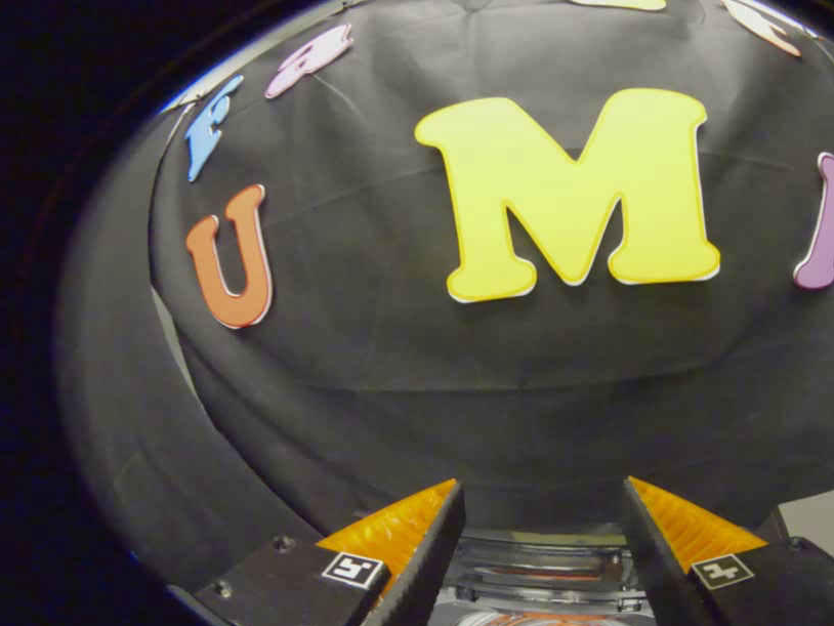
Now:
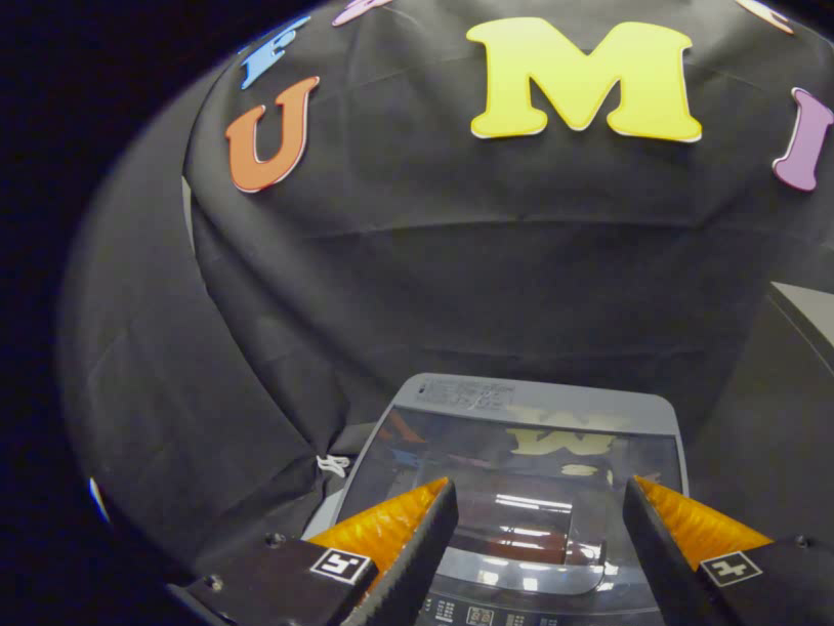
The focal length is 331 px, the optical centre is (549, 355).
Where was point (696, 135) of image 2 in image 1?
[713, 269]
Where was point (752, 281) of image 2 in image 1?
[767, 390]
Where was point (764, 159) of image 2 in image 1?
[785, 268]
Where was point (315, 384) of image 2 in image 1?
[336, 502]
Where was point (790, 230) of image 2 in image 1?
[806, 334]
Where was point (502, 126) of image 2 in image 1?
[484, 287]
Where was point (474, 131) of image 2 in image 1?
[452, 293]
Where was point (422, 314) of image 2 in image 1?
[434, 461]
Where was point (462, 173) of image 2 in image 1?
[448, 333]
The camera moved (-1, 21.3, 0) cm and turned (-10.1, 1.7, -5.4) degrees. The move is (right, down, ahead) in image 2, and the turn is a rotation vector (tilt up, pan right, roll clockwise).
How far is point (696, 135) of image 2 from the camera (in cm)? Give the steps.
Same point in image 1: (713, 269)
Lens distortion: too large to triangulate
Estimated depth ≈ 37.1 cm
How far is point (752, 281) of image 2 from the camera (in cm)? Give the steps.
Same point in image 1: (767, 390)
Lens distortion: too large to triangulate
Estimated depth ≈ 56.7 cm
